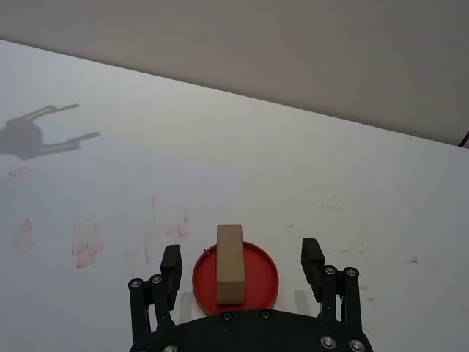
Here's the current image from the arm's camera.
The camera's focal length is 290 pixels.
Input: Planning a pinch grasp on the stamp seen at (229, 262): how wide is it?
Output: 18mm.
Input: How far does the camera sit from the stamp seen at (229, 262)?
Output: 185mm.
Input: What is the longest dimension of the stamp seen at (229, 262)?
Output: 53mm.
